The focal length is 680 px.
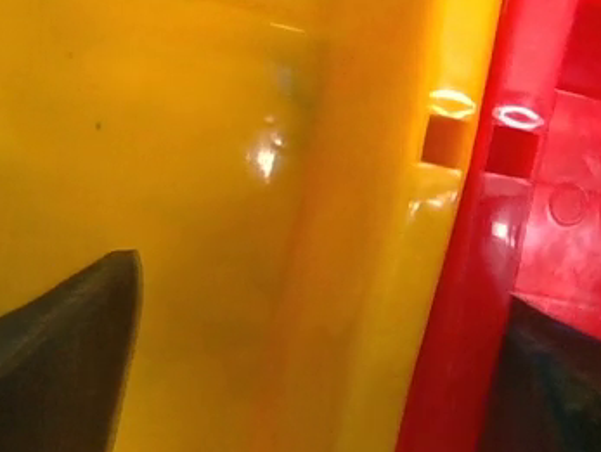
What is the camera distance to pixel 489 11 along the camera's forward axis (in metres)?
0.098

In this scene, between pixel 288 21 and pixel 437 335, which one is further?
pixel 288 21

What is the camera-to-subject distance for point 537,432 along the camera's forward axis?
0.263 ft

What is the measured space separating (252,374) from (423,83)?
105mm

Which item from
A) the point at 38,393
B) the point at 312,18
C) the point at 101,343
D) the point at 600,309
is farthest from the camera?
the point at 600,309

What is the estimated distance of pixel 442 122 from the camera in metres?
0.096

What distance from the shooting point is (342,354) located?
0.104 m

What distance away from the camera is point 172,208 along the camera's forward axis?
0.557 ft

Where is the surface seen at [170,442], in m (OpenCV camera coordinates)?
(-0.034, 0.056, 0.178)

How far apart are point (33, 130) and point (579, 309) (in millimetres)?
151

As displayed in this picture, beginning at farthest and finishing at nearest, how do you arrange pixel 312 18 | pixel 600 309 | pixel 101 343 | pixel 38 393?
pixel 600 309 > pixel 312 18 > pixel 101 343 > pixel 38 393

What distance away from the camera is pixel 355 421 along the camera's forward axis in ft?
0.321

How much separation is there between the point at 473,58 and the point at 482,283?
0.033 m

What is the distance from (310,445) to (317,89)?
0.092 metres

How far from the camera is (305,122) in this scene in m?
0.171

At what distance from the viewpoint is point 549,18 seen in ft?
0.322

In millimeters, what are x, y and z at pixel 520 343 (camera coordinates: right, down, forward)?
(31, 16, 96)

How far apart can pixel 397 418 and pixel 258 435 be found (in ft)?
0.280

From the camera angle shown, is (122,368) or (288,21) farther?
(288,21)

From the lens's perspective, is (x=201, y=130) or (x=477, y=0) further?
(x=201, y=130)

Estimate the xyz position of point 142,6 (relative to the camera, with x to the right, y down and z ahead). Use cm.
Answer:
(-3.8, -5.4, 16.2)

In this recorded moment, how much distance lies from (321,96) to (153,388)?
86 mm

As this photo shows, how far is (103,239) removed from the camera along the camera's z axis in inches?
6.64
